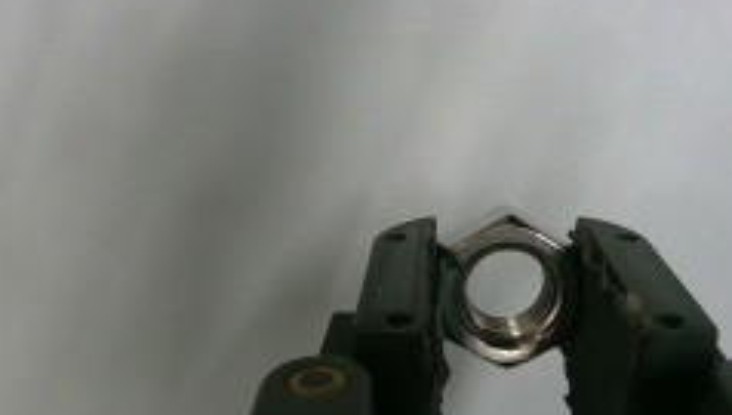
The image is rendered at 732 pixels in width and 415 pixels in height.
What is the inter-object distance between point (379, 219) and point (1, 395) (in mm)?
96

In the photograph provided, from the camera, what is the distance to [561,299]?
102 millimetres

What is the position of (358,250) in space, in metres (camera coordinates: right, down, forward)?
(-0.001, 0.010, 0.147)

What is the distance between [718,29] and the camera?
0.135 metres

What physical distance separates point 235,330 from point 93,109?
0.056 m

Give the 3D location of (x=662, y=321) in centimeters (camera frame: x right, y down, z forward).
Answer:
(3.4, 1.3, 7.3)

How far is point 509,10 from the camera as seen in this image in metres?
0.140

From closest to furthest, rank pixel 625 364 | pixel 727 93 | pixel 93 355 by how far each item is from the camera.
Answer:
1. pixel 625 364
2. pixel 727 93
3. pixel 93 355

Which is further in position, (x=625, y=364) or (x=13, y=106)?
(x=13, y=106)

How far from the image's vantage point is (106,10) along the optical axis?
0.150 metres

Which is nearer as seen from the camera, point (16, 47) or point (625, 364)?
point (625, 364)

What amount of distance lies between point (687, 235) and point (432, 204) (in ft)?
0.183

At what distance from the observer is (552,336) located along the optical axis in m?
0.103

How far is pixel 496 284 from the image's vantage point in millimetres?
137

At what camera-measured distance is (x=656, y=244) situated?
139 mm

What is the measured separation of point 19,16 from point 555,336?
0.129 metres

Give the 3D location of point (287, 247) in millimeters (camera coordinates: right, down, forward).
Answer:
(-17, 9, 149)

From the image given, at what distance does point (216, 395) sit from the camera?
0.501 ft

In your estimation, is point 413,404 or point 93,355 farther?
point 93,355

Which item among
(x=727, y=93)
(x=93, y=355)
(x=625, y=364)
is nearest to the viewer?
(x=625, y=364)

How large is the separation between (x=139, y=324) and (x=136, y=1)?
69 mm

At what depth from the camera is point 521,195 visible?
0.466ft
